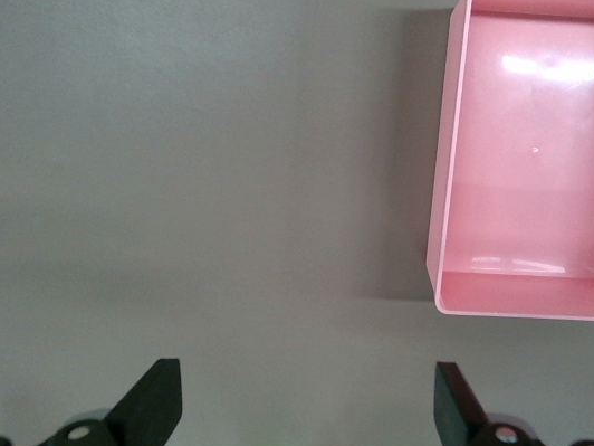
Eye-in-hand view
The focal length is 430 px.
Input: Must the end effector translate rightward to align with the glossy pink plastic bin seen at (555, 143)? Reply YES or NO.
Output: YES.
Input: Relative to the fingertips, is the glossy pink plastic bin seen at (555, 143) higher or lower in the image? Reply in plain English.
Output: The glossy pink plastic bin seen at (555, 143) is higher in the image.
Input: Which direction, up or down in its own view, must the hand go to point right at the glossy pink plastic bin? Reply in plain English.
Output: Direction: up.
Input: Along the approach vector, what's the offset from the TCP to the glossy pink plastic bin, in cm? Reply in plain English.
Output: Approx. 34.8 cm.
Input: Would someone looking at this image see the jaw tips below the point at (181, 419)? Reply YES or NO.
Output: NO.
